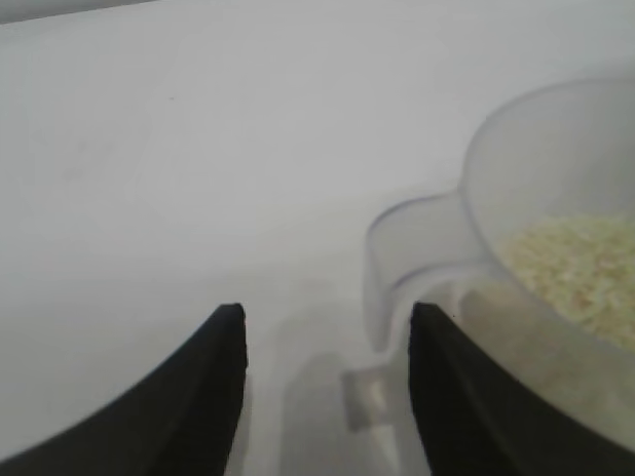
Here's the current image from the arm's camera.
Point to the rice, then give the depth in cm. (589, 277), 13 centimeters
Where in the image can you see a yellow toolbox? I'd need a view that shows the yellow toolbox, and this one doesn't.
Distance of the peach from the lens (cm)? I can't see the peach here.
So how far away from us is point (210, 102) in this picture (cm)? 25 centimeters
